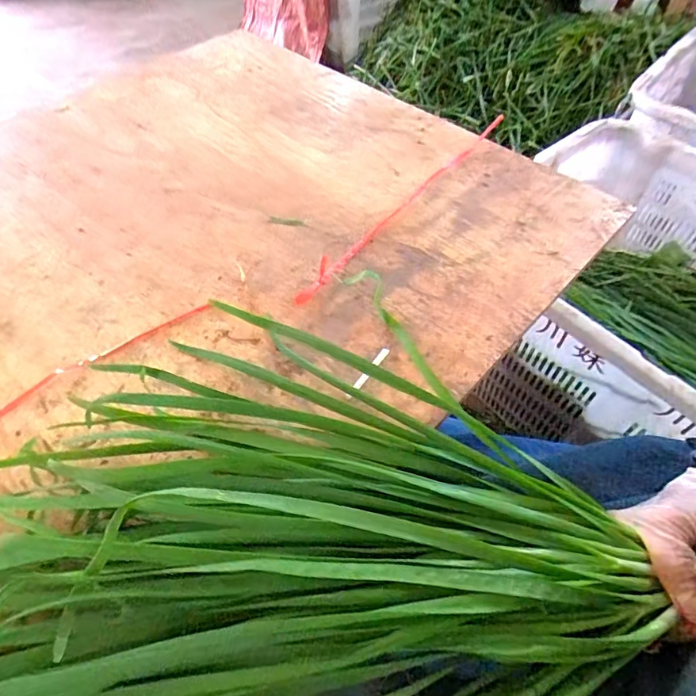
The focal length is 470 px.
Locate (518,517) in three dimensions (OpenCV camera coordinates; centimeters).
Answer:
(10.4, 10.3, 28.6)

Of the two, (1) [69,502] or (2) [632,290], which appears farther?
(2) [632,290]

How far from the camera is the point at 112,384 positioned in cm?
33.9

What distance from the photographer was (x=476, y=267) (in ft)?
1.34

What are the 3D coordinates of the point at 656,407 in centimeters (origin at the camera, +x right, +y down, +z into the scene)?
(36.8, 7.1, 56.0)

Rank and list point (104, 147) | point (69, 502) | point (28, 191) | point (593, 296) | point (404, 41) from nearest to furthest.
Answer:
point (69, 502), point (28, 191), point (104, 147), point (593, 296), point (404, 41)

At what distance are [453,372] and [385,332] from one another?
0.06 meters

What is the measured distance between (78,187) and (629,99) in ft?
3.43

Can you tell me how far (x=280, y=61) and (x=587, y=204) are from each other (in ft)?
1.47

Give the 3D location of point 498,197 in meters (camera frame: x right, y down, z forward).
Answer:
(0.150, -0.150, 0.468)

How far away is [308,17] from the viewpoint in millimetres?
1611

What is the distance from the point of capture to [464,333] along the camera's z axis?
0.37m

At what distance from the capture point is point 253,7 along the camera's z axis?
1.76 meters

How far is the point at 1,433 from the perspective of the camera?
31.7cm

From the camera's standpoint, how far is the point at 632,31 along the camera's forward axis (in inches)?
51.74

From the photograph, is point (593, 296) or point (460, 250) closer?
point (460, 250)

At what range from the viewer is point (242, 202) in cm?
46.1

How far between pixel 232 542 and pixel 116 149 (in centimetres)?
45.6

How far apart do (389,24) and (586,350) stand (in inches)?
56.87

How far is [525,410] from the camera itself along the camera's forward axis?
2.551 feet

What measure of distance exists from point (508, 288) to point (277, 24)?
1.82m

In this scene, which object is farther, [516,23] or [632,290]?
[516,23]

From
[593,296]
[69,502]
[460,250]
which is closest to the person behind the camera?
[69,502]
